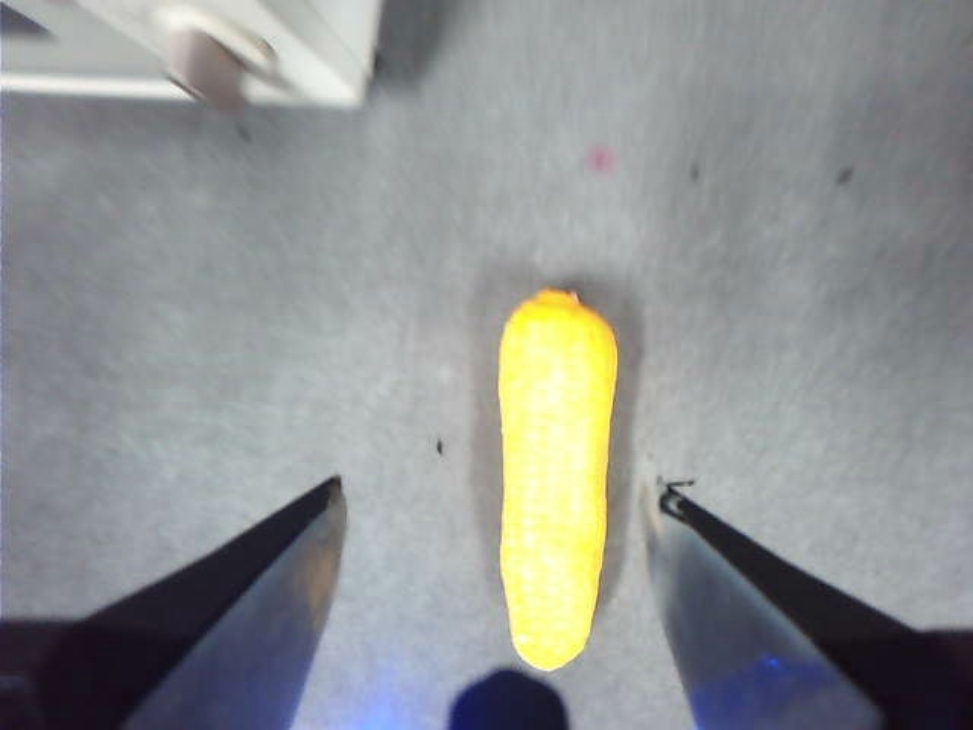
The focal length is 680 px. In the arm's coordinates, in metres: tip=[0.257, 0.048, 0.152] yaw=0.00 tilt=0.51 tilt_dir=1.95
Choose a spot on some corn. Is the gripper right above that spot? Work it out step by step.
Corn: at (557, 473)
Spot straight below the gripper: (559, 468)
Offset right in the picture ~ -0.001 m
Offset up in the picture ~ -0.001 m
Picture right, in the arm's axes = (cos(yaw), sin(yaw)) = (cos(0.00), sin(0.00)) = (1.000, 0.000)
Picture up, in the arm's axes = (-sin(yaw), cos(yaw)) = (0.000, 1.000)
Move = offset right * picture right + offset up * picture up = -0.001 * (1.000, 0.000) + (-0.001) * (0.000, 1.000) = (-0.001, -0.001) m
New position = tip + move = (0.257, 0.048) + (-0.001, -0.001) = (0.256, 0.047) m
Length of the move = sqrt((-0.001)**2 + (-0.001)**2) = 0.001 m
Lined up (within 0.02 m)? 0.001 < 0.02, so yes
